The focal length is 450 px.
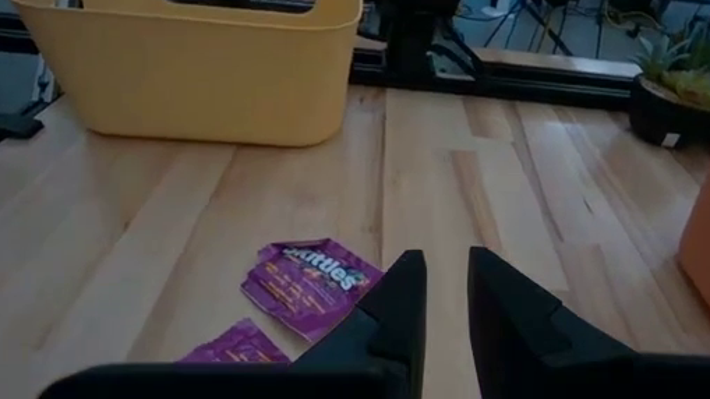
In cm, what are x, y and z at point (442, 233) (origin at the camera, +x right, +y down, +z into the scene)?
(6.9, 2.7, 34.9)

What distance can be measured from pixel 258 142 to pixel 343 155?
3.09 inches

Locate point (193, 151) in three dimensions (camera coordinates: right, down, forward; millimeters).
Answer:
(-144, -43, 418)

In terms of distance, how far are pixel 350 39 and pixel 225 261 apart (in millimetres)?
203

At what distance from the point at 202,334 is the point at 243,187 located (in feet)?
0.46

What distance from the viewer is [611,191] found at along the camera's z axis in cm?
40.7

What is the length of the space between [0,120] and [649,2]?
15.531 feet

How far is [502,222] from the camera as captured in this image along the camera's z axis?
362mm

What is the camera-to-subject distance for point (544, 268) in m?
0.32

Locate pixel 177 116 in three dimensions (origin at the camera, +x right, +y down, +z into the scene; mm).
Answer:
(-152, -72, 403)

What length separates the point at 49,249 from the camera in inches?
12.48

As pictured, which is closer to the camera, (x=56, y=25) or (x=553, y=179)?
(x=56, y=25)

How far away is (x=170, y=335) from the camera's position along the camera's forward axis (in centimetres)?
26.9

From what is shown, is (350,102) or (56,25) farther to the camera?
(350,102)

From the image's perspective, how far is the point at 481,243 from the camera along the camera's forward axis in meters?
0.34

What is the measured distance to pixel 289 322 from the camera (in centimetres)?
27.3

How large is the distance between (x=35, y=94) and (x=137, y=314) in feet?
1.04

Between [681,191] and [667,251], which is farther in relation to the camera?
[681,191]

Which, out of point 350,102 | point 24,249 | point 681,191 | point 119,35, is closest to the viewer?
point 24,249

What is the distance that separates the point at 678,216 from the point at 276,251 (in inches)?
13.75

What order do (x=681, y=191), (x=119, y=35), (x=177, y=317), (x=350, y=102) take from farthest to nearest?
1. (x=350, y=102)
2. (x=681, y=191)
3. (x=119, y=35)
4. (x=177, y=317)

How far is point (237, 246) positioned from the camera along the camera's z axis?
0.33m

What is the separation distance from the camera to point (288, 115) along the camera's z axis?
0.40 metres
